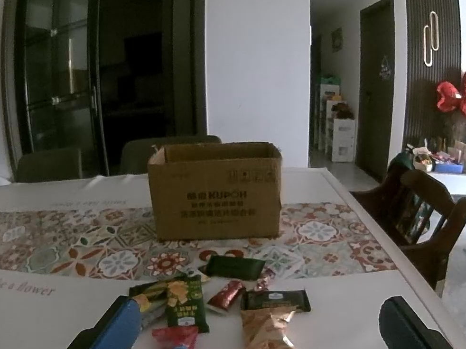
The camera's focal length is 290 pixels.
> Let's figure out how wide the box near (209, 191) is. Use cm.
22.7 centimetres
